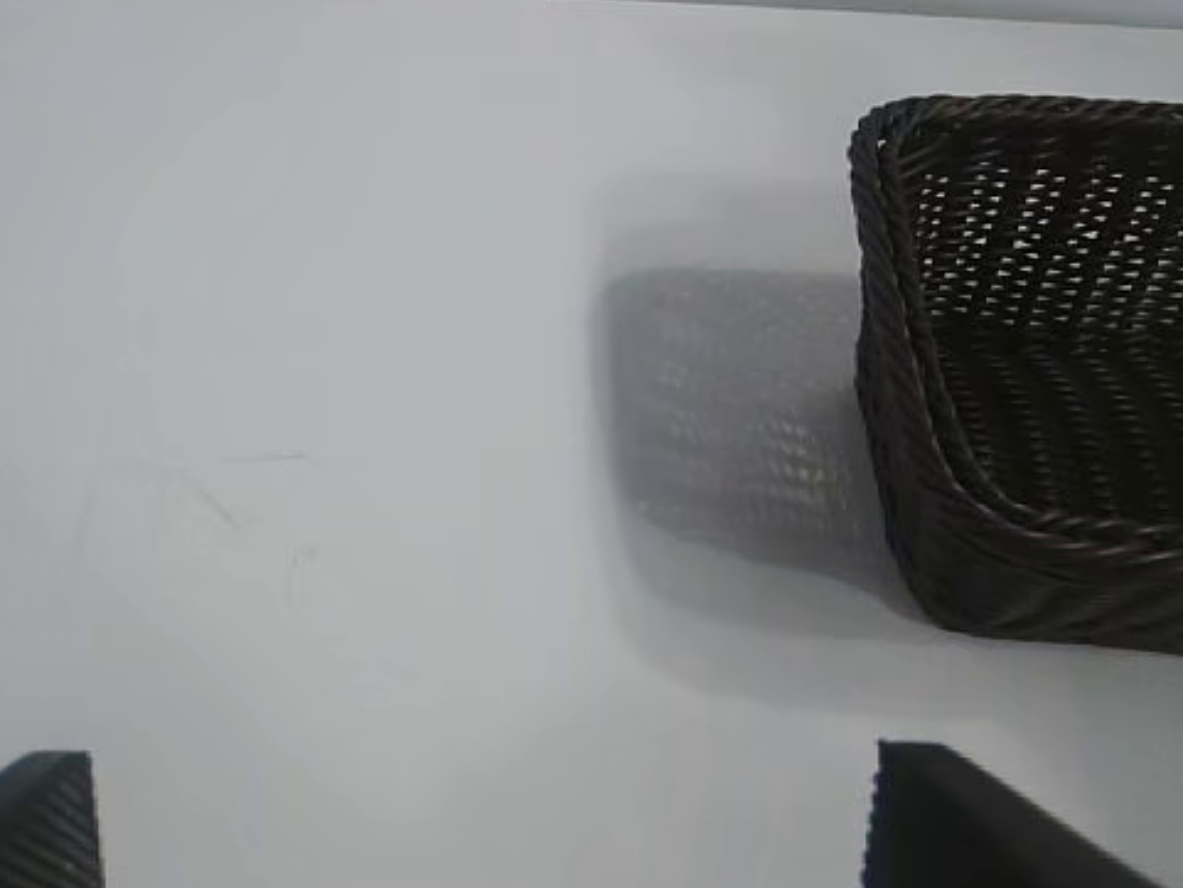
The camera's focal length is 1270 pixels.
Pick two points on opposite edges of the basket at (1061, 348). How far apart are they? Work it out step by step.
True size ≈ 19.2 cm
Edges: (1058, 99), (1058, 640)
Size in the image = 640 − 99 = 541 px
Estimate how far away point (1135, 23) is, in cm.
69.9
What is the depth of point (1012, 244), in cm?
48.3
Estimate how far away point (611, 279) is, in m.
0.536
